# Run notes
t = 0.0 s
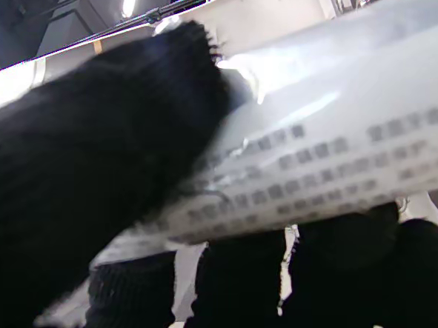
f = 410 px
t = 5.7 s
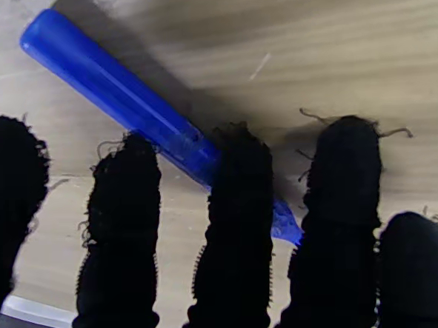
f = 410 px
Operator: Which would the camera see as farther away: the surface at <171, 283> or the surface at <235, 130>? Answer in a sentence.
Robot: Of the two, the surface at <171, 283> and the surface at <235, 130>, the farther is the surface at <171, 283>.
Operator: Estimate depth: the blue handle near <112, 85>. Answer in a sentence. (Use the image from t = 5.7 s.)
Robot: The blue handle near <112, 85> has a depth from the camera of 11.2 cm.
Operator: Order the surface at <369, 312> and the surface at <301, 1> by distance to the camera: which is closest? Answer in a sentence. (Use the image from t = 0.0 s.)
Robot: When the surface at <369, 312> and the surface at <301, 1> are compared by distance to the camera, the closer is the surface at <369, 312>.
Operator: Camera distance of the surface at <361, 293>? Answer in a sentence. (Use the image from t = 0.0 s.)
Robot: The distance from the camera to the surface at <361, 293> is 10.6 cm.
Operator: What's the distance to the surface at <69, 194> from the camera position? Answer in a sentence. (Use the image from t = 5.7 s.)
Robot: The surface at <69, 194> appears at a camera distance of 22.7 cm.
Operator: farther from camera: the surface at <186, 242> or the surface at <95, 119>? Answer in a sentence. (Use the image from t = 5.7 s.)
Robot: Comparing how far the surface at <186, 242> and the surface at <95, 119> are from the camera, the farther is the surface at <186, 242>.
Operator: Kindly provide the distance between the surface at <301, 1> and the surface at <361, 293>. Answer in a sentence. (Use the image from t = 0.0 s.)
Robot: A string stretched from the surface at <301, 1> to the surface at <361, 293> would measure 95.5 cm.
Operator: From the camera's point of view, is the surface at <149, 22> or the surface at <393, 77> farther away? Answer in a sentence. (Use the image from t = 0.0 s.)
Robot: Between the surface at <393, 77> and the surface at <149, 22>, the object deeper in the scene is the surface at <149, 22>.
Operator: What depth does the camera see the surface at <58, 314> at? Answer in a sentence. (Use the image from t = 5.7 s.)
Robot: The surface at <58, 314> appears at a camera distance of 74.5 cm.
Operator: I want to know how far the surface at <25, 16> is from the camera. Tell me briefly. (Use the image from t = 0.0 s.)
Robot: The surface at <25, 16> is at a depth of 441.3 cm.
